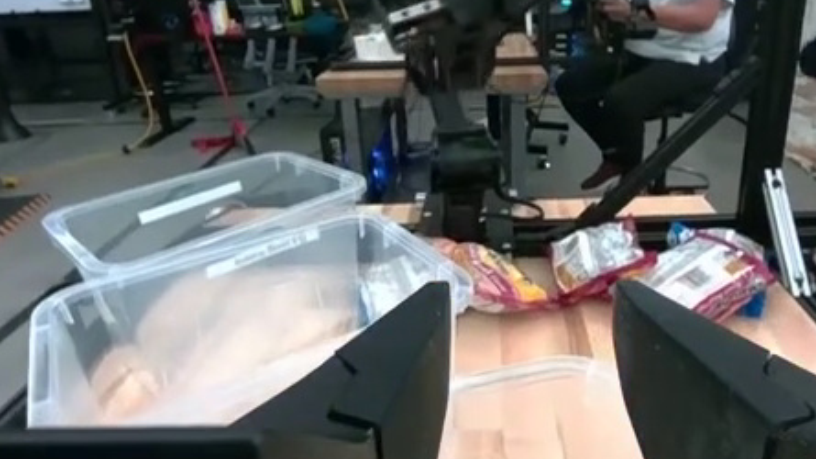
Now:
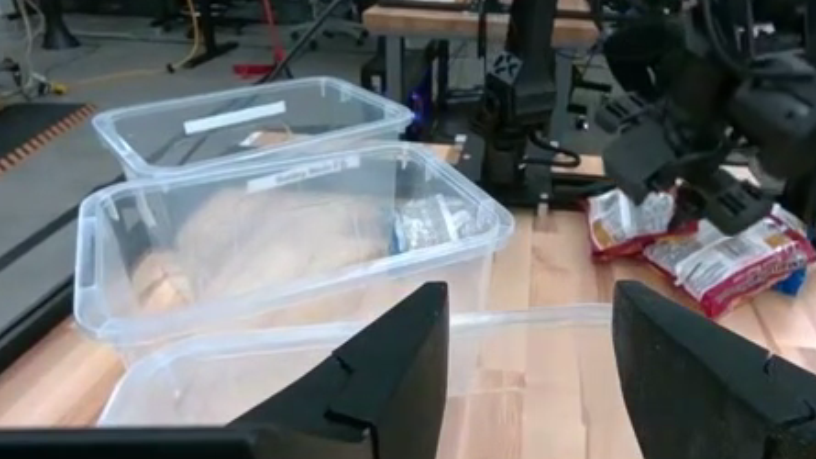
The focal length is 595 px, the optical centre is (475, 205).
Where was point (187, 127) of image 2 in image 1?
[142, 217]
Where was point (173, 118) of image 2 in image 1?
[126, 210]
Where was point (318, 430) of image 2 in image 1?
on the gripper
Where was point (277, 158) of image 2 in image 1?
[235, 241]
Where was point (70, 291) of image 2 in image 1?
[24, 405]
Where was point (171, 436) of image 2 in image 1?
on the gripper
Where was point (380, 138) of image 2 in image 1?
[337, 209]
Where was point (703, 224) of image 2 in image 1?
[662, 258]
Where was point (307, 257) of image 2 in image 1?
[274, 336]
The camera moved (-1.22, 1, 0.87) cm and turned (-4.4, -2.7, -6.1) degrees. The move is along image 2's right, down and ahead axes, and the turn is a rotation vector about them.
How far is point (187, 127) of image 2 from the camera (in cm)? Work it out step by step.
In image 1: (142, 217)
Lens distortion: small
With the camera's turn undone = (142, 217) rotated by (4.4, 2.7, 6.1) degrees = (180, 138)
Parallax in y = 138 - 127 = 11 px
Pixels from centre = 138 - 205 = -67 px
Depth = (focal length * move down - pixels from centre * move ahead) / parallax = (595 * 1 - (-67) * 0.87) / 11 = (595 - (-58.29)) / 11 = 653.29 / 11 = 59.4 cm
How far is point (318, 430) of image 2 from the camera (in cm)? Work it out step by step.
In image 1: it moves with the camera, so can't triangulate
Depth ≈ 5.7 cm
